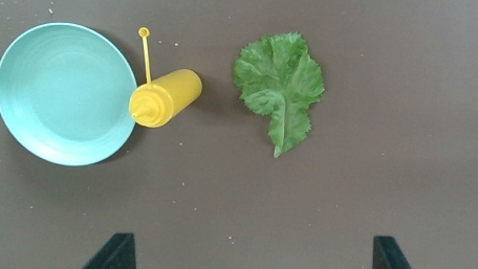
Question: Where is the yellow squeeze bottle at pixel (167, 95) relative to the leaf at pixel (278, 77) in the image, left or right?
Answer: left

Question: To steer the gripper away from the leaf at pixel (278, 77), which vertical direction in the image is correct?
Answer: down

